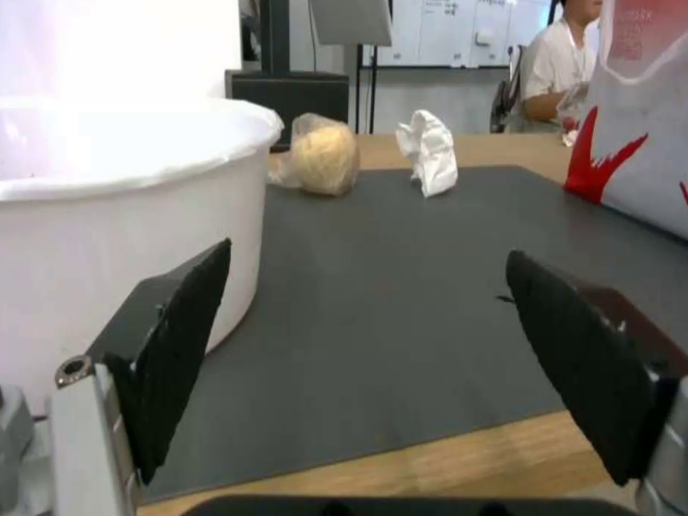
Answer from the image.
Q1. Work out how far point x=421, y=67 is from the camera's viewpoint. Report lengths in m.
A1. Around 2.735 m.

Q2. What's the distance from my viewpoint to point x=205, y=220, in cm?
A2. Around 16.7 cm.

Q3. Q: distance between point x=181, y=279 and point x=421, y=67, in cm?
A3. Around 292.5 cm.

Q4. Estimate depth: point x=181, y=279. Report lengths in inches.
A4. Around 3.8 in.

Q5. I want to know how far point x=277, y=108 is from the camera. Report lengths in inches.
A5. Around 22.8 in.

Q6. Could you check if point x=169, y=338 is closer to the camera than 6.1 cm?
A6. No.

